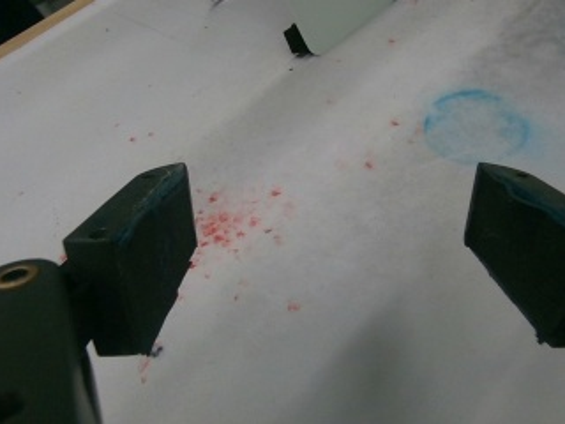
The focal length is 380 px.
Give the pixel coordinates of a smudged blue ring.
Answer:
(477, 124)

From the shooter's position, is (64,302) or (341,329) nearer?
(64,302)

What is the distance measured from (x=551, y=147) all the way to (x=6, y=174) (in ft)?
1.03

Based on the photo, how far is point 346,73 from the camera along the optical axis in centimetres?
22.5

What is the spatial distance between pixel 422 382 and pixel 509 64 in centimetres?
16.7

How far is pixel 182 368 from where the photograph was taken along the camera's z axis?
15.1cm

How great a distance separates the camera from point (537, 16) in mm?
206

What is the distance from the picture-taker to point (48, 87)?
31.8cm

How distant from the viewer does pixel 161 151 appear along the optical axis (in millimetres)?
231

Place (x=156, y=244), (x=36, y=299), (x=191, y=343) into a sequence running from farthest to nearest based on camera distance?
(x=191, y=343), (x=156, y=244), (x=36, y=299)

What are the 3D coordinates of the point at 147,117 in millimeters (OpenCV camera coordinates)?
(-87, -61, 255)

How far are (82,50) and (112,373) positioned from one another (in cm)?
29.3

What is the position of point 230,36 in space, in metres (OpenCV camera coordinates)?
(-0.038, -0.130, 0.287)

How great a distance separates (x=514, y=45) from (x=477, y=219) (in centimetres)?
15.6

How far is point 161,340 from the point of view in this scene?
0.16 meters

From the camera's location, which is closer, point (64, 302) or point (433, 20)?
point (64, 302)

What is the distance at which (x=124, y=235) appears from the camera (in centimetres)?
7.7

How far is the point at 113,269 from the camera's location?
0.247ft
